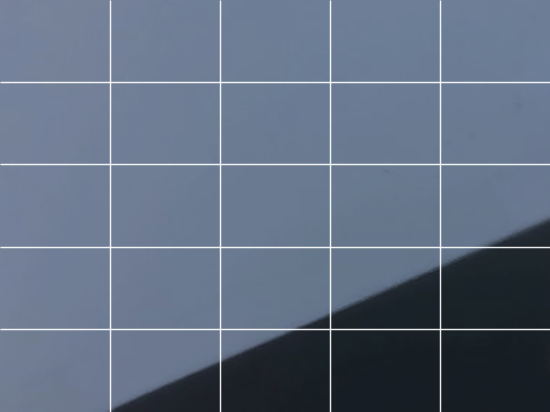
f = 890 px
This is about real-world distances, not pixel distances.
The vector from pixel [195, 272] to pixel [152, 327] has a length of 6.1 centimeters.
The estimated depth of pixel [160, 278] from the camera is 75.0 centimeters.
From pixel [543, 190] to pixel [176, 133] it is 32.8 centimeters.
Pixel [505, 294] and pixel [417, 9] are 23.7 centimeters apart.
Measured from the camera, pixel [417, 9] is 69.9 centimeters away.
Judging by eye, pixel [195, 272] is 75.4 centimeters from the camera.
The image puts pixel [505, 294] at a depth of 70.0 centimeters.
